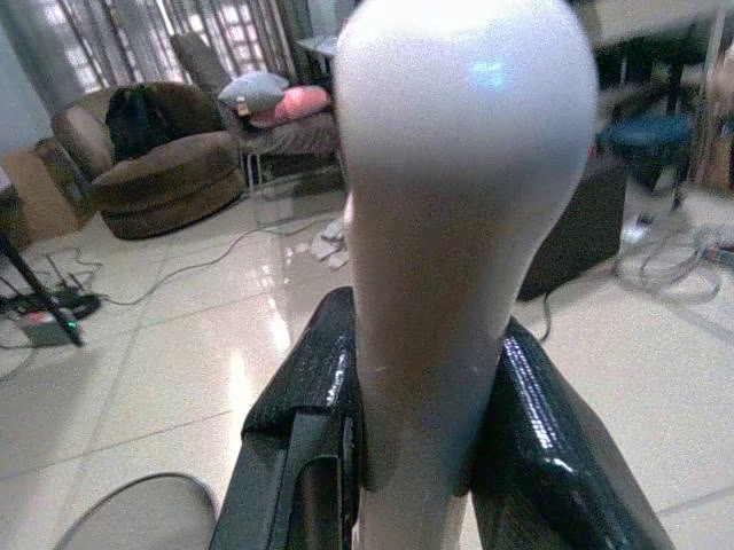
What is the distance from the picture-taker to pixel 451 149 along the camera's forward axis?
5.9 centimetres

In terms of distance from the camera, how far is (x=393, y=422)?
63 mm

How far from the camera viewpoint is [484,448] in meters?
0.069

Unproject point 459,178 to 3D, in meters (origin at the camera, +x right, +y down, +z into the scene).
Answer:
(0.011, -0.013, 0.061)

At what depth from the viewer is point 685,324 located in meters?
1.071

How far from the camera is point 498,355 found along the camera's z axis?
62mm

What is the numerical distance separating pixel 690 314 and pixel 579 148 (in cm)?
126.0

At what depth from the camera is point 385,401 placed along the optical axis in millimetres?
62

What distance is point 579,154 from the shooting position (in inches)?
2.56

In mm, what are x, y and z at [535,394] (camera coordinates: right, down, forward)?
(22, 16, 63)

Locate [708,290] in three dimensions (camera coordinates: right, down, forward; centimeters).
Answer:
(82.2, 3.7, 114.9)

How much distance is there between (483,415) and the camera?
0.066 meters

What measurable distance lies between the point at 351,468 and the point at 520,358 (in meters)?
0.029

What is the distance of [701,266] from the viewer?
1.229 meters
